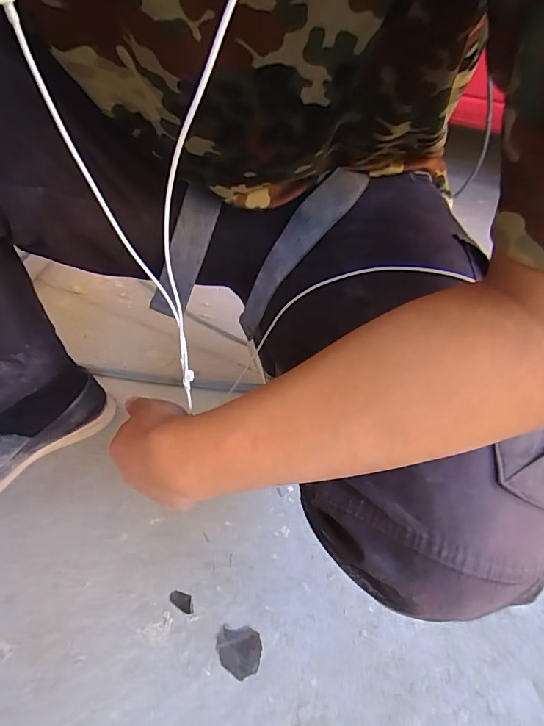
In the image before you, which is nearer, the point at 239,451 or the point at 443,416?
the point at 443,416

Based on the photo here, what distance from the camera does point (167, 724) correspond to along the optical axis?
1.233 feet

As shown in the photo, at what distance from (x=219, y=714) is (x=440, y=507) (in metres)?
0.324

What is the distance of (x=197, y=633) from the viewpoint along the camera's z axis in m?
0.430

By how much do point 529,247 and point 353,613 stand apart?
1.369 ft

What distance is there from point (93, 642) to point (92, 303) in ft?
1.893

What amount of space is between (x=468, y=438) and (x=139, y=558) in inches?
16.37

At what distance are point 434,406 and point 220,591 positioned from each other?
1.230 feet

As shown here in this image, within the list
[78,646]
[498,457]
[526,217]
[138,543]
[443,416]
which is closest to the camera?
[526,217]

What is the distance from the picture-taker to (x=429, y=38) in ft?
0.743

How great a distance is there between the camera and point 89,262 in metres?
0.383

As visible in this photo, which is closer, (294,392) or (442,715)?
(294,392)

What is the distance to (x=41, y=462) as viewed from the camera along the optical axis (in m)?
0.560

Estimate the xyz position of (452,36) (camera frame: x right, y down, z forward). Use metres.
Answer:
(0.089, -0.160, 0.221)

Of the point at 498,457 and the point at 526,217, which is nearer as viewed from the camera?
the point at 526,217

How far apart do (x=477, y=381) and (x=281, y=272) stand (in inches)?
9.19

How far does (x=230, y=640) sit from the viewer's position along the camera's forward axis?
42.6 cm

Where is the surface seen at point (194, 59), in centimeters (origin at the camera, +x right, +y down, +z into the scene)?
(-4.0, -15.7, 23.7)

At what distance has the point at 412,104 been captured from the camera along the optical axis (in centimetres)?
27.2

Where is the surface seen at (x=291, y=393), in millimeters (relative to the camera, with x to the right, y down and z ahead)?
(11, 18, 240)

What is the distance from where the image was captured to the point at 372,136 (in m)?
0.314

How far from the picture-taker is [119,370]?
69.1 centimetres

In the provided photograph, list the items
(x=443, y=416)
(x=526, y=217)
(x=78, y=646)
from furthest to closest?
(x=78, y=646) > (x=443, y=416) > (x=526, y=217)
